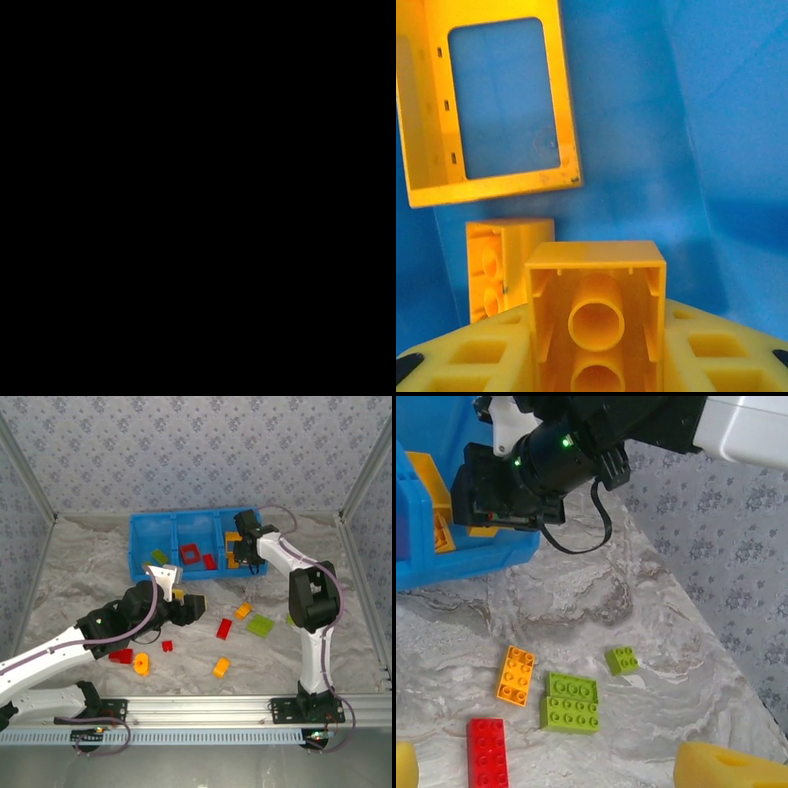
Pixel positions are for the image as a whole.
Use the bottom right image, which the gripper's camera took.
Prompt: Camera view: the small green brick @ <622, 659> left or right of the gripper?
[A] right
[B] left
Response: [A]

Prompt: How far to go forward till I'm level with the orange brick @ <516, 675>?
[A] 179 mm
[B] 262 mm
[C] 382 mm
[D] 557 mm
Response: [B]

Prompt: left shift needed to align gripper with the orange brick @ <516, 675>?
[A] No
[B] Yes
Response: [B]

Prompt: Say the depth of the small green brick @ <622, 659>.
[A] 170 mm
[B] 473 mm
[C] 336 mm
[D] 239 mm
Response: [B]

